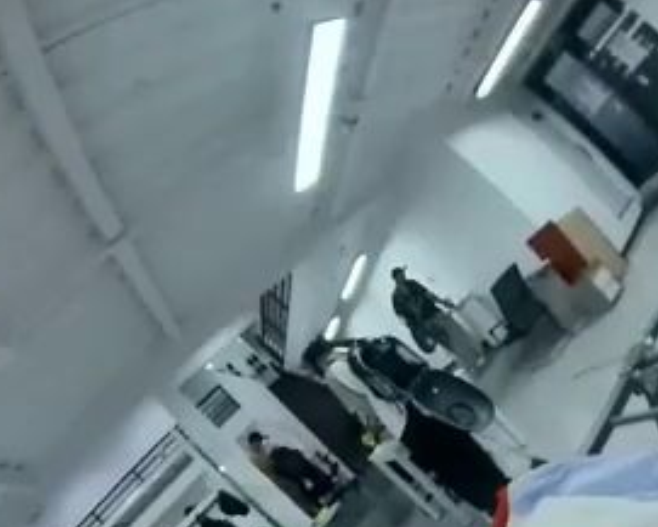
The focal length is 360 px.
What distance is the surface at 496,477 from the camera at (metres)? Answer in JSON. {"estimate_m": 1.75}
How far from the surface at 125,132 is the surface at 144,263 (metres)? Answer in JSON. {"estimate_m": 1.01}
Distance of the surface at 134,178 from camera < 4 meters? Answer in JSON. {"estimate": true}
